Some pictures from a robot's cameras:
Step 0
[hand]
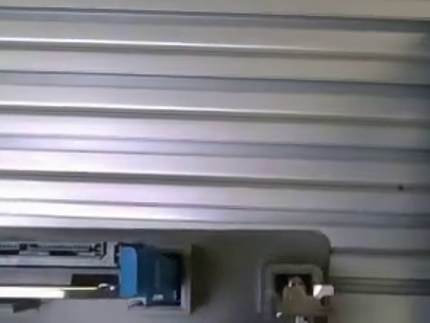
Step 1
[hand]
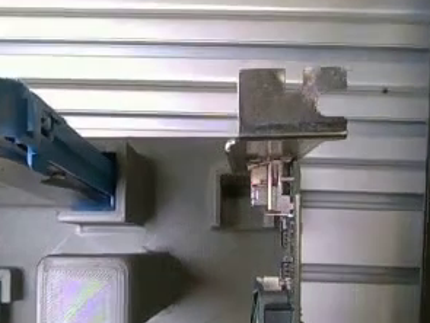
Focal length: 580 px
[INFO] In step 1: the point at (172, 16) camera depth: 12.5 inches
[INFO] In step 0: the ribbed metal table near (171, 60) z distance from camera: 14.1 inches
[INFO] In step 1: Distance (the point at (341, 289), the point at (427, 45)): 5.3 inches
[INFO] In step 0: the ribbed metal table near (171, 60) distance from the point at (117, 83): 1.4 inches
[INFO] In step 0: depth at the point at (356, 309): 12.9 inches
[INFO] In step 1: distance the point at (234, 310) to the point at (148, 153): 3.6 inches
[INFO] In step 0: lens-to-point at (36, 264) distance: 7.4 inches
